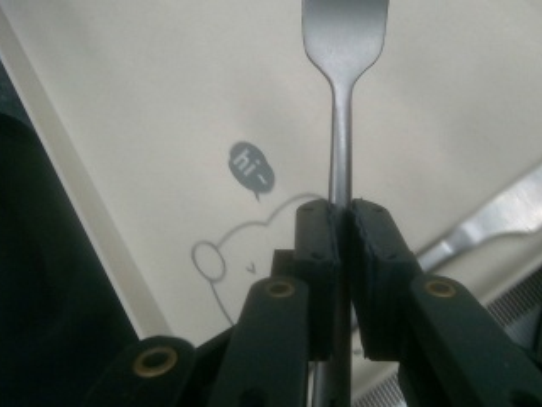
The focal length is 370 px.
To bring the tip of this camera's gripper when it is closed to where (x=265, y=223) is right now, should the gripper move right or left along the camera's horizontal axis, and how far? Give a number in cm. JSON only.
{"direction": "left", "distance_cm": 2.2}

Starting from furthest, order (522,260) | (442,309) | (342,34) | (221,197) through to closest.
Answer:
(221,197) → (522,260) → (342,34) → (442,309)

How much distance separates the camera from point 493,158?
0.160 meters

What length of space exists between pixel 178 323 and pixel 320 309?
0.410ft

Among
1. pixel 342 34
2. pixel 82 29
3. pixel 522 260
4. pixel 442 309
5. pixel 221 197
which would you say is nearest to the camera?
pixel 442 309

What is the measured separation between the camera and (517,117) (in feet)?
0.530

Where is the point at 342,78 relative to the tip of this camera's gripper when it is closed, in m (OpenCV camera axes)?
(-0.002, -0.037, -0.021)

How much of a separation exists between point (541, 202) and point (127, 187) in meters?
0.202

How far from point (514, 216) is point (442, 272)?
3.9 centimetres

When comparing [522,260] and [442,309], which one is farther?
[522,260]

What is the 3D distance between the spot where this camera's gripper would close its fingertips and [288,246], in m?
0.067

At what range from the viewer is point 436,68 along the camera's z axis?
177mm

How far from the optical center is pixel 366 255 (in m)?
0.076

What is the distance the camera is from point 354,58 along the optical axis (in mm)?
89

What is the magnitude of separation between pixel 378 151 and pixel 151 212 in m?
0.120

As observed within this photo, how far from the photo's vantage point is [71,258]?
0.702ft

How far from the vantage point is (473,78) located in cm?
17.1

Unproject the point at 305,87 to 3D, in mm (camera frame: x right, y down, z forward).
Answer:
(19, -61, 193)

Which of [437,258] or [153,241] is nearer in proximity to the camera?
[437,258]

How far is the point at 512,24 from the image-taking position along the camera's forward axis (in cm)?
17.2

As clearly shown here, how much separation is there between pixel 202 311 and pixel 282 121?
102 millimetres

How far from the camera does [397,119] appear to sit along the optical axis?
0.578ft

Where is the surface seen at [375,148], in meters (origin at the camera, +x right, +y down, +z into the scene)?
(0.051, -0.027, 0.176)

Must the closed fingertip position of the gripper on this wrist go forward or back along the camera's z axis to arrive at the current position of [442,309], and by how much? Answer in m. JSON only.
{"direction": "back", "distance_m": 0.050}

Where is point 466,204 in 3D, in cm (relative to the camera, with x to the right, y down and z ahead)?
(8.9, 0.0, 15.9)

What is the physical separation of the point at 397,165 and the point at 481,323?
12.3 cm
